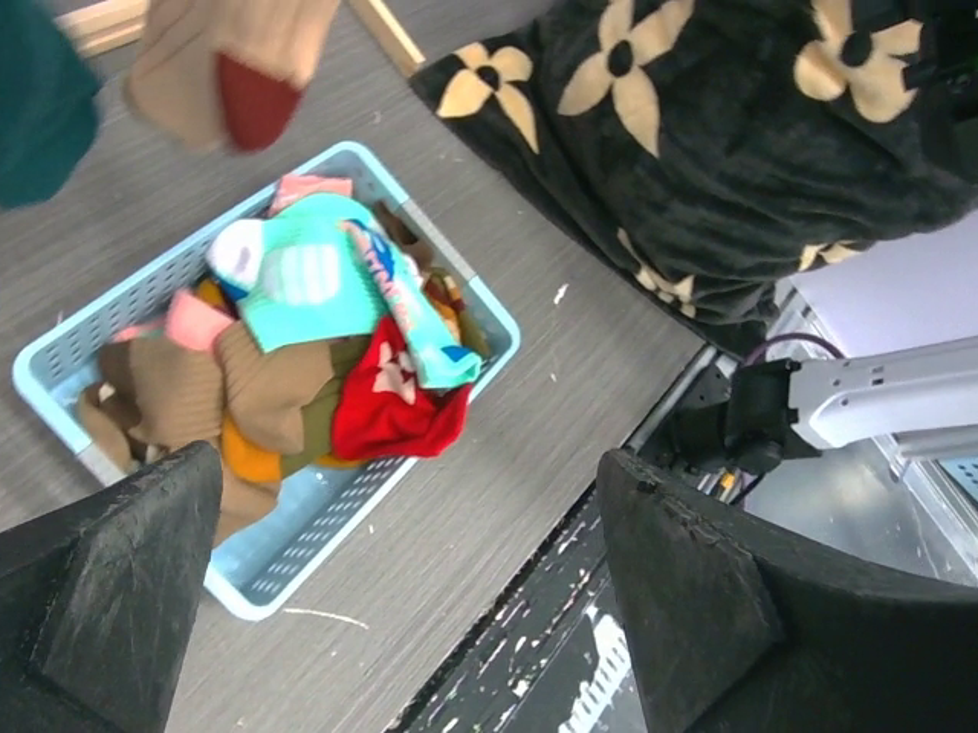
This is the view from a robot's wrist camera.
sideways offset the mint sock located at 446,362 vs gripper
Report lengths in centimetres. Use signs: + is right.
2.3
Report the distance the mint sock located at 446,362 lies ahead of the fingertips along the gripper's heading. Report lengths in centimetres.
21.6
